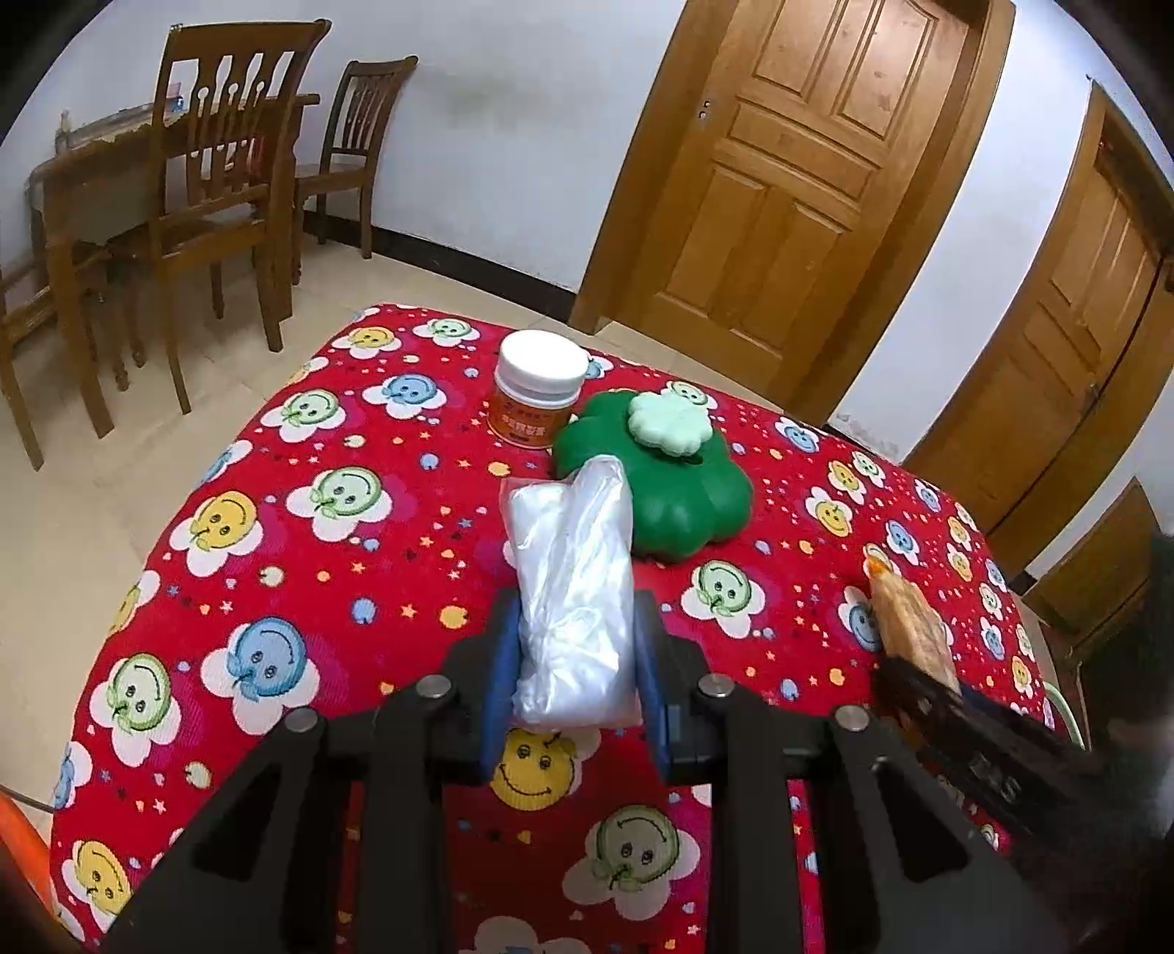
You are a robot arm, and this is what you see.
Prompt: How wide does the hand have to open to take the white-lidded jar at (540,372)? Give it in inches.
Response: 1.5

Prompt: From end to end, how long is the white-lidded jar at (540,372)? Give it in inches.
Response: 2.2

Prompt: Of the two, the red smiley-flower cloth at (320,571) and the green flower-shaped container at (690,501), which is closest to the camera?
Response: red smiley-flower cloth

